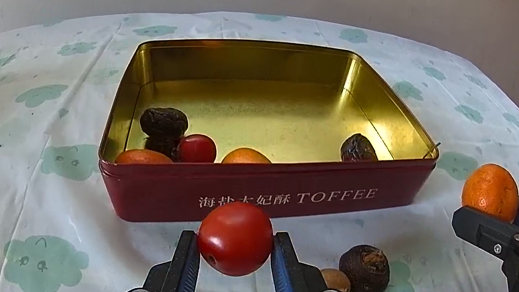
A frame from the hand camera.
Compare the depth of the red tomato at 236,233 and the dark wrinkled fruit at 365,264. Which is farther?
the dark wrinkled fruit
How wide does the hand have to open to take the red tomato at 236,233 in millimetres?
approx. 29mm
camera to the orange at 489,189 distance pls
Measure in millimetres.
approx. 119mm
